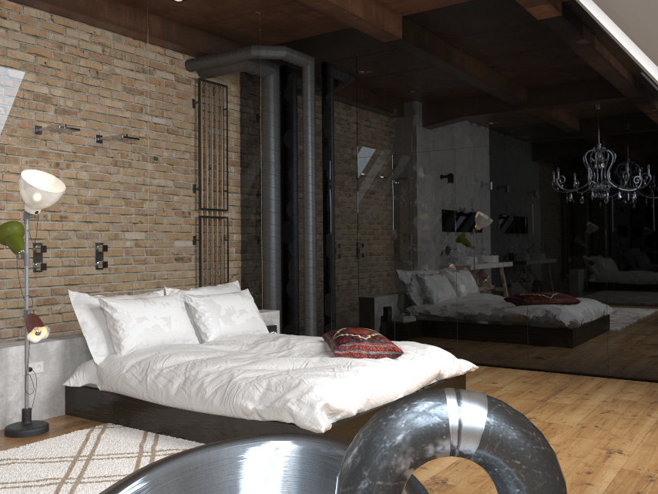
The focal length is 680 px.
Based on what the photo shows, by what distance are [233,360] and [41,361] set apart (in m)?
1.28

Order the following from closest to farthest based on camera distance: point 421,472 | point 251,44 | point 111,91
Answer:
point 421,472 → point 111,91 → point 251,44

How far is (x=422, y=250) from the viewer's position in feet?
21.7

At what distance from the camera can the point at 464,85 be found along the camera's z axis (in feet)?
20.9

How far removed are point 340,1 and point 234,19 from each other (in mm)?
1079

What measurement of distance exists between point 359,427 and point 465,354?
2.94 metres

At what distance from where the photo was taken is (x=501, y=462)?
0.96 metres

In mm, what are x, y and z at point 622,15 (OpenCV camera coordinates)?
(795, -626, 1846)

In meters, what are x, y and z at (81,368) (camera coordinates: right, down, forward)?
(-1.61, 0.79, 4.45)

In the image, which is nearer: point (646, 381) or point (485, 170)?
point (646, 381)

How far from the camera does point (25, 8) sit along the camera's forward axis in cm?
452

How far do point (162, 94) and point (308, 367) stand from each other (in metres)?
2.73

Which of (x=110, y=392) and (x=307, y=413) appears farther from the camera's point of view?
(x=110, y=392)

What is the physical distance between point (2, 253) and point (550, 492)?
4.21 meters

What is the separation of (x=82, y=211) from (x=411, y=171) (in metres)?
3.17

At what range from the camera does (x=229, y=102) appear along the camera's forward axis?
6193 millimetres

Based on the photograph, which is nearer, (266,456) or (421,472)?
(266,456)

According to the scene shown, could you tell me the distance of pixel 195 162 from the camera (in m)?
5.84

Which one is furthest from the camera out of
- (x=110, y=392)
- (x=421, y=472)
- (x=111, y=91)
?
(x=111, y=91)

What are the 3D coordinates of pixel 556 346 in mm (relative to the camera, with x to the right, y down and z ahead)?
(1954, 852, 5921)

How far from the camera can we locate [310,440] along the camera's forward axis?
1811 mm

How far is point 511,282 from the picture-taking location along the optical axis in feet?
20.1

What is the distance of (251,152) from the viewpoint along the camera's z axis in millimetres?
6452
